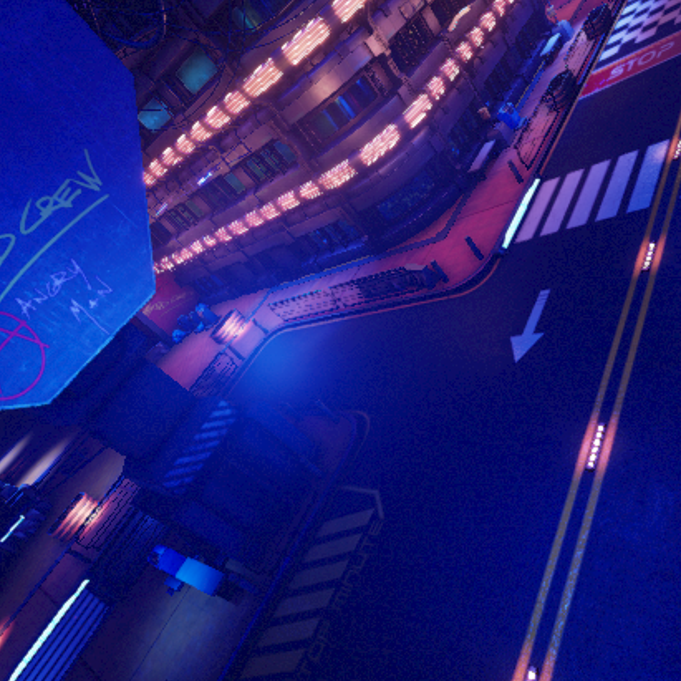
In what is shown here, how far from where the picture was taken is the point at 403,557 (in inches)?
487

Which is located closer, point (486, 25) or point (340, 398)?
point (340, 398)

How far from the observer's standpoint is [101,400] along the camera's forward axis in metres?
14.7

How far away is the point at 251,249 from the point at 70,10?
67.4 feet

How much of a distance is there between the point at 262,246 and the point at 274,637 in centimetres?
2249

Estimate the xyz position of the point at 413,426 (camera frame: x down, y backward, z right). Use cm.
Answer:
(256, -1554, 226)

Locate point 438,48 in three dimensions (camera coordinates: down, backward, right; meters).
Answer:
(-13.77, -24.91, 4.78)

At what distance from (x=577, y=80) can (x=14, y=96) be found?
80.2 feet

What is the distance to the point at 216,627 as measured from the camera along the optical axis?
15.0 meters

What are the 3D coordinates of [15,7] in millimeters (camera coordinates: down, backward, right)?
(-6520, -11568, -6217)

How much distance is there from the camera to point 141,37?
21.5m

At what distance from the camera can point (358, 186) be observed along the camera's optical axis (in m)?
24.5

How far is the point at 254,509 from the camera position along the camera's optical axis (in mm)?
16140

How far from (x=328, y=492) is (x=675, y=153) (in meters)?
15.5

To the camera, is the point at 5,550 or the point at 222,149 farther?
the point at 5,550

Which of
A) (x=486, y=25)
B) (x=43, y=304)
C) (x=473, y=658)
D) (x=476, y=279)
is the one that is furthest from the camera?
(x=486, y=25)

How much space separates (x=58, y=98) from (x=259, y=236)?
19.9 meters

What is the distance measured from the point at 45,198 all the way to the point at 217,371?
56.6 ft

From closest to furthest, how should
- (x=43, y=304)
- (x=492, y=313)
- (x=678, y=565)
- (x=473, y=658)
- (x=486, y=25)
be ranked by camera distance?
1. (x=678, y=565)
2. (x=473, y=658)
3. (x=43, y=304)
4. (x=492, y=313)
5. (x=486, y=25)

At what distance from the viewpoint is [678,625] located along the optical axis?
298 inches

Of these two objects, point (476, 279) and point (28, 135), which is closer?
point (28, 135)

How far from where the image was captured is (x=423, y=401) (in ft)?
52.7

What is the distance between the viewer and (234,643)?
14058 mm
